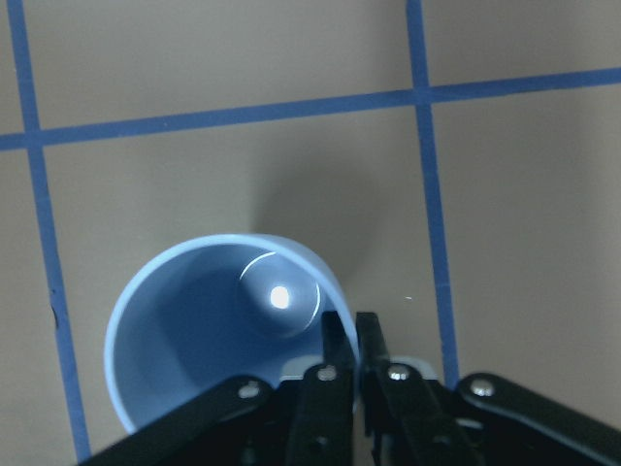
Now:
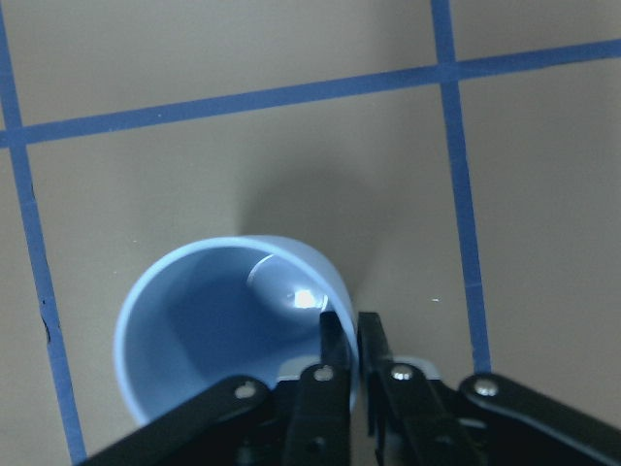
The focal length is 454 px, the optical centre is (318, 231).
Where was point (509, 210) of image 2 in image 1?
[475, 218]
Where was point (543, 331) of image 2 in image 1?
[503, 327]
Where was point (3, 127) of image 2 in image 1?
[22, 129]
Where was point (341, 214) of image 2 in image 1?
[326, 218]
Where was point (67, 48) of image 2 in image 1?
[84, 62]
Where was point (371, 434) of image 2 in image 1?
on the gripper
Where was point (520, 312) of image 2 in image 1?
[483, 309]
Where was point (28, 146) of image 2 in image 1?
[45, 147]
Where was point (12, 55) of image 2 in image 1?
[33, 67]
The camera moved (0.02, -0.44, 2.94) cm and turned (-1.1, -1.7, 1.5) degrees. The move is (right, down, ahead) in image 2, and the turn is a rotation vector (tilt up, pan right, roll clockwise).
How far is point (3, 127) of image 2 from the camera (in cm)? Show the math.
In image 1: (22, 129)
Lens distortion: small
Without the rotation = (22, 129) rotated by (1.1, 1.7, -1.5) degrees = (37, 129)
Disparity in x = 37 - 3 = 34 px
Pixels from centre = 37 - 318 = -281 px
Depth = (focal length · move right - pixels from centre · move ahead) / disparity = (454 · 0.02 - (-281) · 2.94) / 34 = (9.08 - (-826.14)) / 34 = 835.22 / 34 = 24.6 cm
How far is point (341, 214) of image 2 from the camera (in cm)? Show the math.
In image 1: (326, 218)
Lens distortion: small
Without the rotation = (326, 218) rotated by (1.1, 1.7, -1.5) degrees = (339, 209)
Disparity in y = 209 - 214 = -5 px, too small to triangulate
Depth ≈ 24.7 cm
